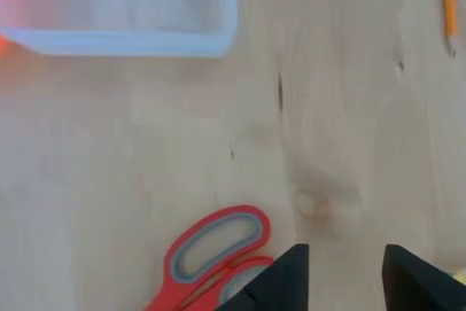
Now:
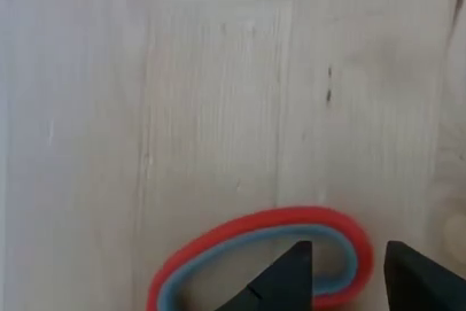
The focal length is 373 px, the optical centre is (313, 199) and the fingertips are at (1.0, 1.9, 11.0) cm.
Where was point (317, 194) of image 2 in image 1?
[237, 197]
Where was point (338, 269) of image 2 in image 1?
[253, 232]
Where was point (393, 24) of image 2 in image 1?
[253, 116]
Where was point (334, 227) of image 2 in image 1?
[250, 213]
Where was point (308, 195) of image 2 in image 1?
[233, 199]
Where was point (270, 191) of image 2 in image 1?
[214, 200]
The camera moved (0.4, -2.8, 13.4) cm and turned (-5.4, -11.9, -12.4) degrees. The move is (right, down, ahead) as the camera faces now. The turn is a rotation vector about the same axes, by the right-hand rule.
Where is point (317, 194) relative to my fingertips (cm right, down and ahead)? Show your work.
Same point in image 1: (237, 197)
Lens distortion: small
Without the rotation = (237, 197) rotated by (5.4, 11.9, 12.4) degrees = (321, 154)
Shift in y = 154 − 194 = -40 px
Pixels from centre = 154 − 199 = -45 px
Depth = (focal length × move down − pixels from centre × move ahead) / shift = (373 × (-2.8) − (-45) × 13.4) / (-40) = (-1044.4 − (-603)) / (-40) = -441.4 / (-40) = 11.0 cm
Right of the camera = (x − centre x) × depth / focal length = (317 − 313) × 11.0 / 373 = 0.1 cm
Down from the camera = (y − centre y) × depth / focal length = (194 − 199) × 11.0 / 373 = -0.1 cm
Offset = (right, down, depth) − fingertips = (0.1, -0.1, 11.0) − (1.0, 1.9, 11.0) = (-0.9, -2.0, 0.0) cm
Would closing now pinch that exact spot? no
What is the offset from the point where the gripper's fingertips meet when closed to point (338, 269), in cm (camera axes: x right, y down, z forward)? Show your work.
Same point in image 1: (253, 232)
Lens distortion: small
Without the rotation = (253, 232) rotated by (5.4, 11.9, 12.4) degrees = (329, 192)
Shift in y = 192 − 269 = -77 px
Pixels from centre = 192 − 199 = -7 px
Depth = (focal length × move down − pixels from centre × move ahead) / shift = (373 × (-2.8) − (-7) × 13.4) / (-77) = (-1044.4 − (-93.8)) / (-77) = -950.6 / (-77) = 12.3 cm
Right of the camera = (x − centre x) × depth / focal length = (338 − 313) × 12.3 / 373 = 0.8 cm
Down from the camera = (y − centre y) × depth / focal length = (269 − 199) × 12.3 / 373 = 2.3 cm
Offset = (right, down, depth) − fingertips = (0.8, 2.3, 12.3) − (1.0, 1.9, 11.0) = (-0.2, 0.4, 1.3) cm
Would closing now pinch that exact spot? maybe
